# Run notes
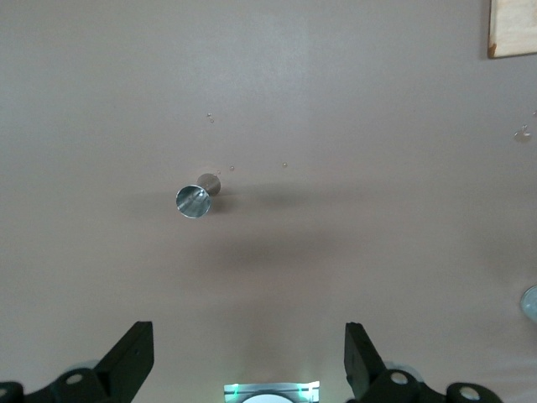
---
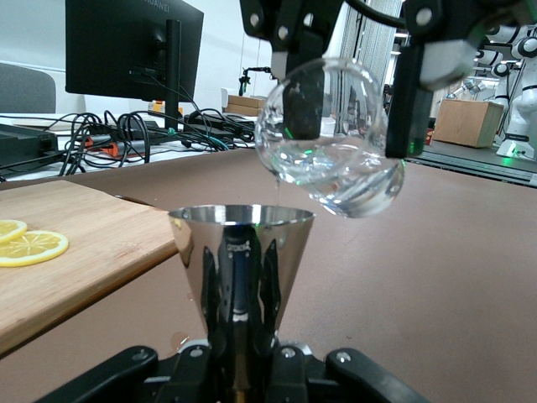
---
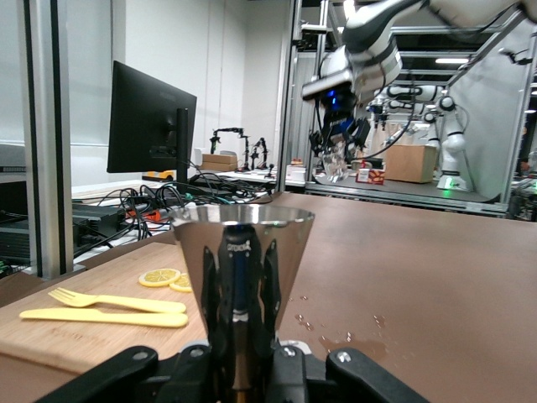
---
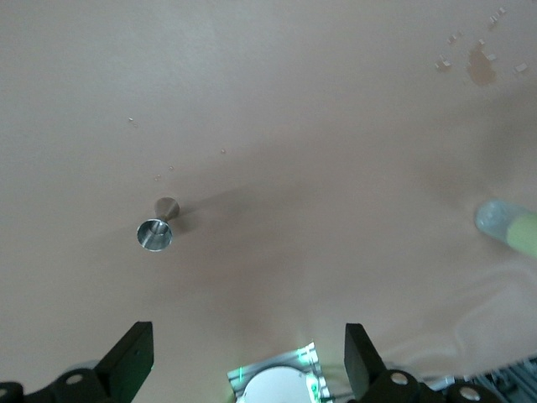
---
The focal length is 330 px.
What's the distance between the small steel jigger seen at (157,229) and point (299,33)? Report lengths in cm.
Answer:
36.6
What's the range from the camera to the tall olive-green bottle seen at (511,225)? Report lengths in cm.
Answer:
57.8
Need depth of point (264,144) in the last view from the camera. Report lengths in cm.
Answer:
54.8
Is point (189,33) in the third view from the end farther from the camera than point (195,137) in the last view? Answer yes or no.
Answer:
Yes.
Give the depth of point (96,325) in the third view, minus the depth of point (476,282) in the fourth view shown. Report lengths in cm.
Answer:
-37.3
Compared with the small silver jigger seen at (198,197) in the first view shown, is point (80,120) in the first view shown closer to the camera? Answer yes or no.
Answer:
No.
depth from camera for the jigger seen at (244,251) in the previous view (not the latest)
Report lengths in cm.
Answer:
9.4
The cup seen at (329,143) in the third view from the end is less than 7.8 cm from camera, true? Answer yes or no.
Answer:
No.
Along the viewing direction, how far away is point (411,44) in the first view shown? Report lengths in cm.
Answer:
50.3
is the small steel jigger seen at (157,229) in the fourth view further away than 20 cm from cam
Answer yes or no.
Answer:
Yes.
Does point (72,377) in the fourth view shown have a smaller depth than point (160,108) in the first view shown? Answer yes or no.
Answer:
Yes.
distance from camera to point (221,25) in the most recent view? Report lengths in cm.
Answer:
48.1
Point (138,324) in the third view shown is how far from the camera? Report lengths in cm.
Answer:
34.7
